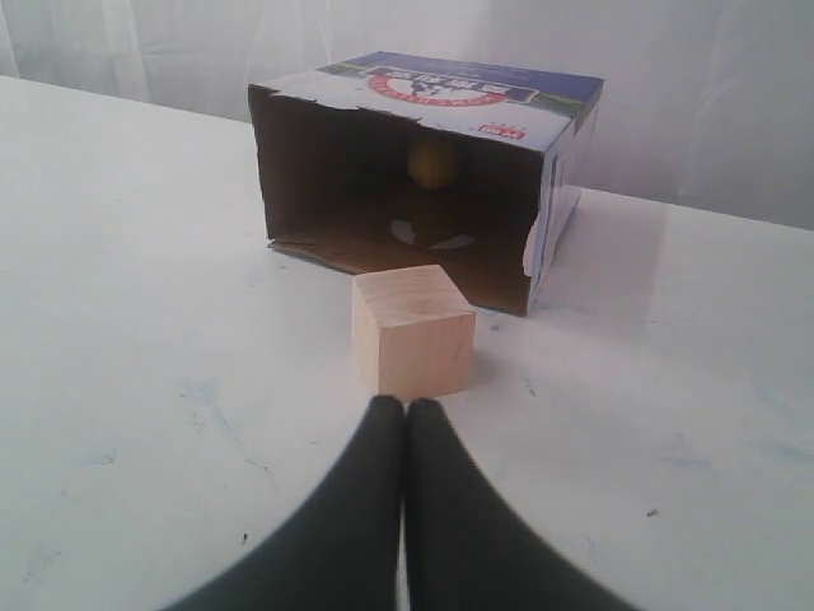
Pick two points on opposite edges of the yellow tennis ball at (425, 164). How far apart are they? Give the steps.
True size ≈ 5.3 cm
Opposite edges: (407, 164), (458, 164)
Apparent size = 458 − 407 = 51 px
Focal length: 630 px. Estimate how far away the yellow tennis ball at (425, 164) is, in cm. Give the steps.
Distance = focal length × true size / apparent size = 630 × 5.3 / 51 = 65.5 cm
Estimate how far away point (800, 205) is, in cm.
69.0
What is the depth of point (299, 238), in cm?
54.6
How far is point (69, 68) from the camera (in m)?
1.024
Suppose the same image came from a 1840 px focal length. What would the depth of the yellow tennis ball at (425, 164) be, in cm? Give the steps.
Distance = focal length × true size / apparent size = 1840 × 5.3 / 51 = 191.2 cm
